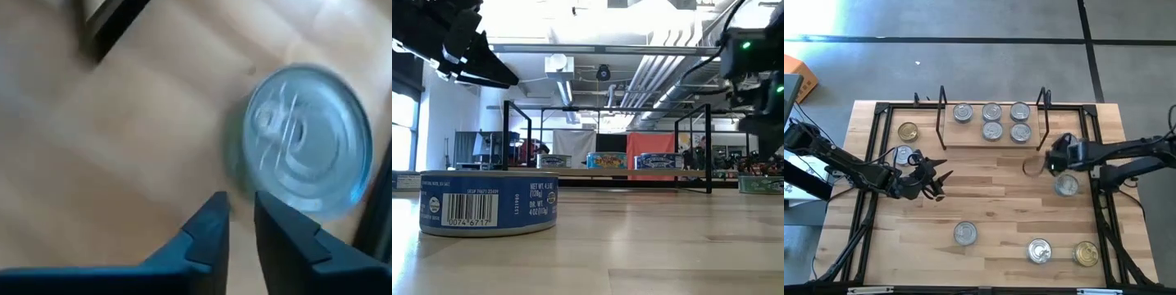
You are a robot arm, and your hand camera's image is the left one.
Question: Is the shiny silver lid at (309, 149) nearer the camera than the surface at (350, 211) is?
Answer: yep

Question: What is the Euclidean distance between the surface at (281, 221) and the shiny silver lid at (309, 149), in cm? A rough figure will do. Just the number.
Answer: 9

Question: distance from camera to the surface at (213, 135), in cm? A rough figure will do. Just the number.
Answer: 18

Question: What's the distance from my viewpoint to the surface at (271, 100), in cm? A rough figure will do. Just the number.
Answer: 16

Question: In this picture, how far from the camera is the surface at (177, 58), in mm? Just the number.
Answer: 178

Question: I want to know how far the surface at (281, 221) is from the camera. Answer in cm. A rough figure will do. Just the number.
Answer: 8

